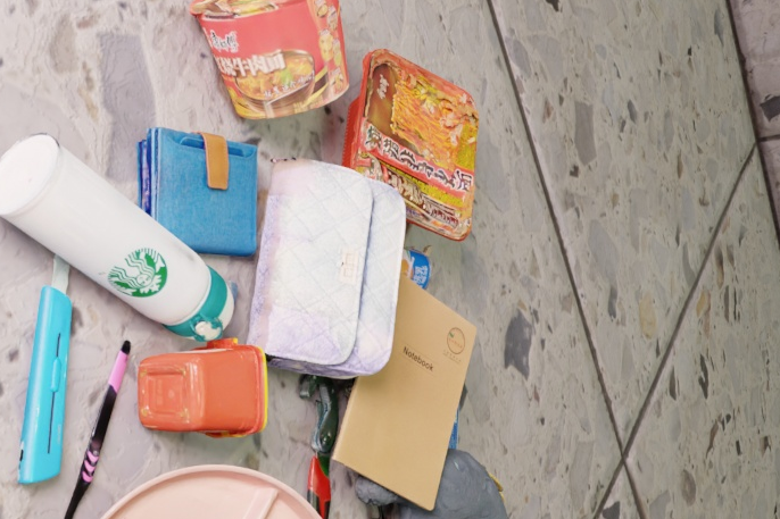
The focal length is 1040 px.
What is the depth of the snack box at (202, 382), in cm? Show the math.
Endpoints: (137, 388), (268, 388)
True size ≈ 10.7 cm
Size in the image = 268 − 137 = 131 px
Depth = focal length × true size ÷ size in the image = 1040 × 10.7 ÷ 131 = 84.9 cm
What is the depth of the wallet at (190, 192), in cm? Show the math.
Endpoints: (196, 133), (196, 252)
True size ≈ 10.4 cm
Size in the image = 252 − 133 = 119 px
Depth = focal length × true size ÷ size in the image = 1040 × 10.4 ÷ 119 = 90.9 cm
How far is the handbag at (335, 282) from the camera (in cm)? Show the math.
Endpoints: (341, 165), (313, 375)
True size ≈ 19.6 cm
Size in the image = √((341 − 313)² + (375 − 165)²) = 212 px
Depth = focal length × true size ÷ size in the image = 1040 × 19.6 ÷ 212 = 96.2 cm
